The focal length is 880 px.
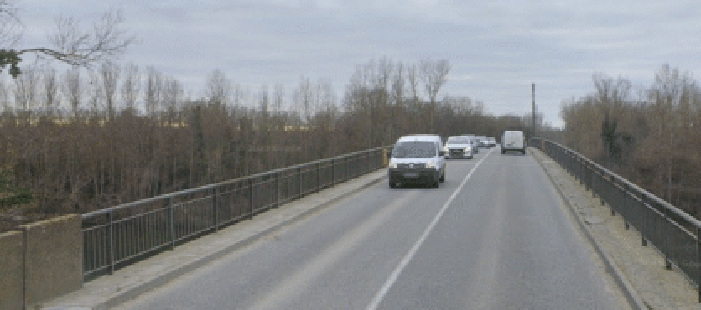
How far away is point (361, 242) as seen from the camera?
16.9 metres

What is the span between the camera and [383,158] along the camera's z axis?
140ft

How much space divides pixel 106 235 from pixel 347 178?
21183 millimetres

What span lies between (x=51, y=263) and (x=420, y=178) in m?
21.3

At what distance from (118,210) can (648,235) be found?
9.24 m

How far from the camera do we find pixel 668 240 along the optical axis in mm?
13457

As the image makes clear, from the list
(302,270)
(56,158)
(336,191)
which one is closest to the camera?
(302,270)

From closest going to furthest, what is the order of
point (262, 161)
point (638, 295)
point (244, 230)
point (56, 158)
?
point (638, 295), point (244, 230), point (56, 158), point (262, 161)

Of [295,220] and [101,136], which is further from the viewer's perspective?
[101,136]

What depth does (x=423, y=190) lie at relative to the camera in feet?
100.0

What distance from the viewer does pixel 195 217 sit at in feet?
53.4

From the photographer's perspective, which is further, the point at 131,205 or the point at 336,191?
the point at 336,191

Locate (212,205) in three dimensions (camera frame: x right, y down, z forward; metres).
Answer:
(-2.71, 0.96, 17.30)

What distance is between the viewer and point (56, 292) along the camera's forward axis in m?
10.5

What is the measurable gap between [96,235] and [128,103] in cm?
5523

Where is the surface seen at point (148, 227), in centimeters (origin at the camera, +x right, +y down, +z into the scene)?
(-315, 111, 1381)

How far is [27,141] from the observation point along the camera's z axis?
51130mm

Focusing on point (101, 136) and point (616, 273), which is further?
point (101, 136)

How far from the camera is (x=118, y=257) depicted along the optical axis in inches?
497

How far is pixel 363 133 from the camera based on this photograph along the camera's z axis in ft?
252

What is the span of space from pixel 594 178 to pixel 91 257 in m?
18.5

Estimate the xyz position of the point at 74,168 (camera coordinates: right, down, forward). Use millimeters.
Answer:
(-17982, 826, 57335)

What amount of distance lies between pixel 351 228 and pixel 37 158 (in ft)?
130
